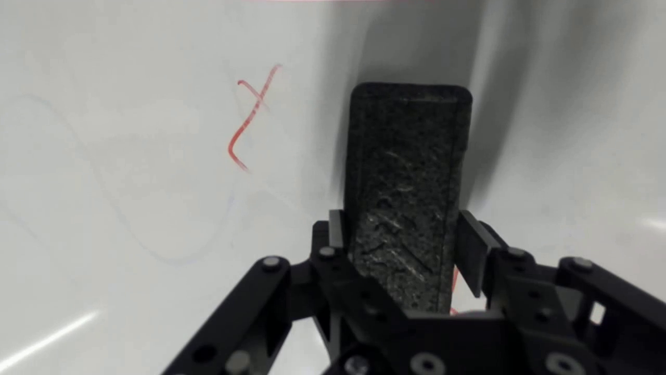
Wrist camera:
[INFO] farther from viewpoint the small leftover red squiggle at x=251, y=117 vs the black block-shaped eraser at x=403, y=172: The small leftover red squiggle
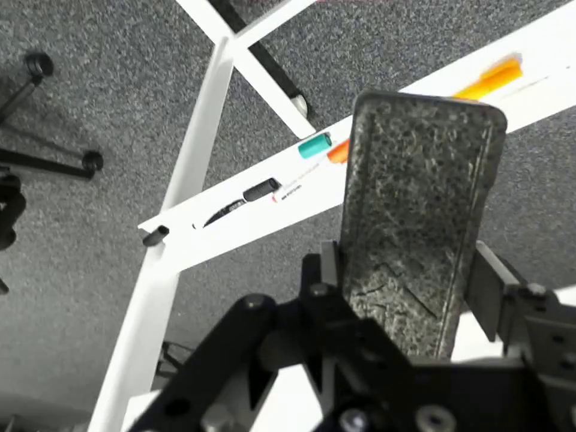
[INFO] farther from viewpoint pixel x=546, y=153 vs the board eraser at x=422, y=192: Pixel x=546, y=153
